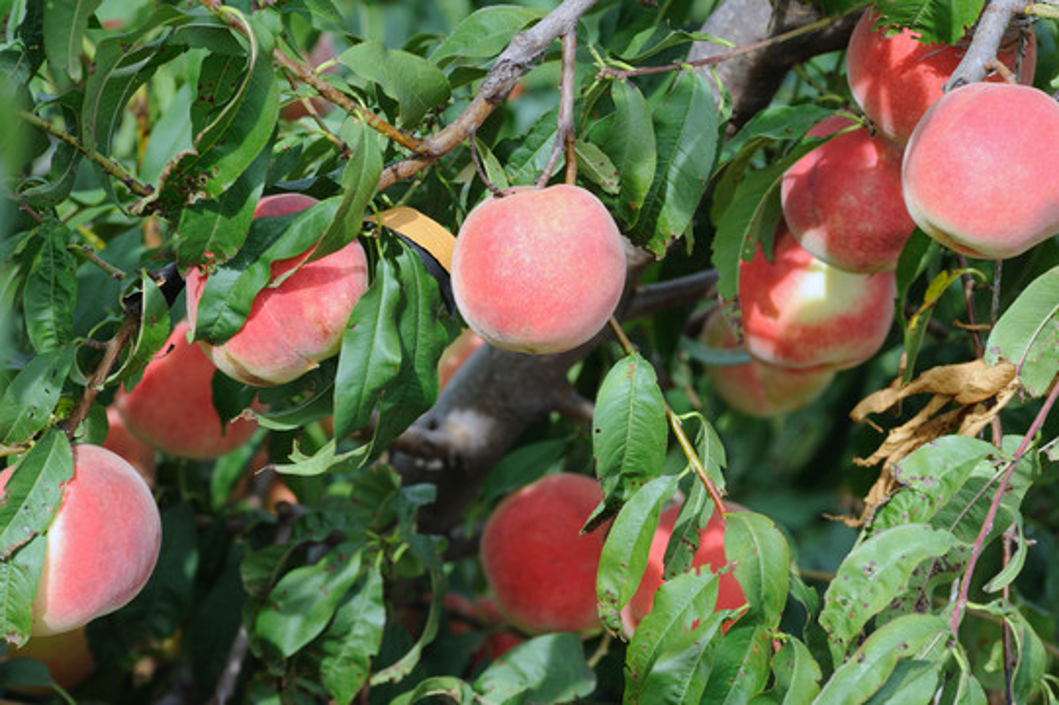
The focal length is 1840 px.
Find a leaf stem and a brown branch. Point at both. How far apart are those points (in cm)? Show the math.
Leaf stem: at (678, 431), depth ≈ 77.0 cm
Brown branch: at (564, 116), depth ≈ 73.3 cm
Offset in the image plane ≈ 13.6 cm
Depth offset = 77.0 - 73.3 = 3.7 cm
Straight-line distance = √(offset in the image plane² + depth offset²) = √(13.6² + 3.7²) = 14.1 cm
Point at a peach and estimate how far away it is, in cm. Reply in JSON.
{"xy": [290, 310], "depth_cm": 74.4}
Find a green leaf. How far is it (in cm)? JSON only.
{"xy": [678, 161], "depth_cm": 78.8}
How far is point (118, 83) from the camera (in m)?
0.711
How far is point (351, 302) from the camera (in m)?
0.751
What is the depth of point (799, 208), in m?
0.898
